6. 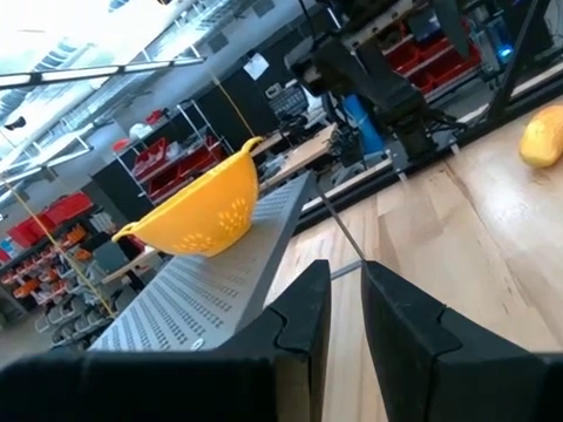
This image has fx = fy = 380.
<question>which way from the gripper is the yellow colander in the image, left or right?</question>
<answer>left</answer>
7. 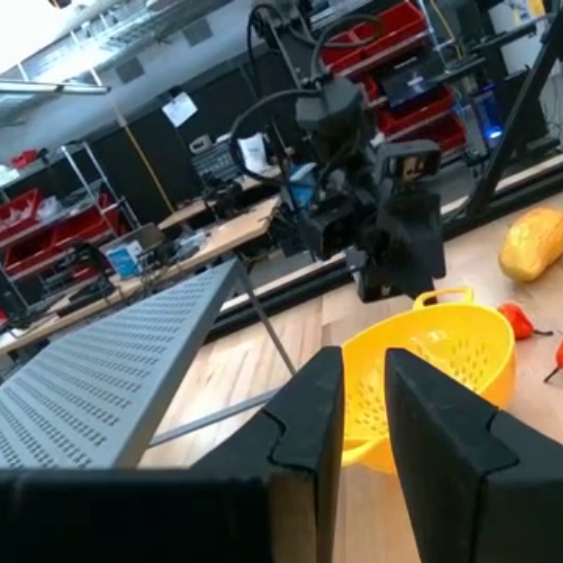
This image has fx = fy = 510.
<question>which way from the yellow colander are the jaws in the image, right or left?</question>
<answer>left</answer>
